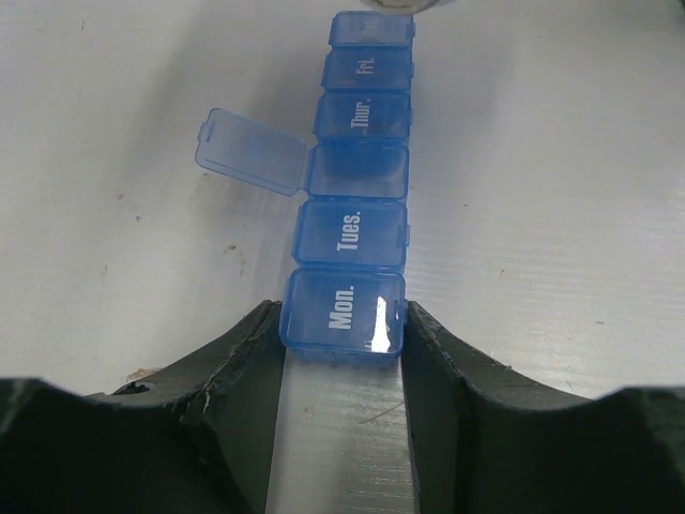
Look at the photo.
Q1. From where this photo was taken, how far away is the surface at (x=209, y=493)? Tell me briefly.
A1. About 0.073 meters.

Q2. is the surface at (x=294, y=166) behind the surface at (x=212, y=486) depth-wise
Write 1 for yes and 0 for no.
A2. 1

Q3. I want to know how far the surface at (x=375, y=208) is from the camera. Tell me briefly.
A3. About 0.147 meters.

Q4. The surface at (x=333, y=221) is less than 0.095 meters from camera, true? Write 1 for yes and 0 for no.
A4. 0

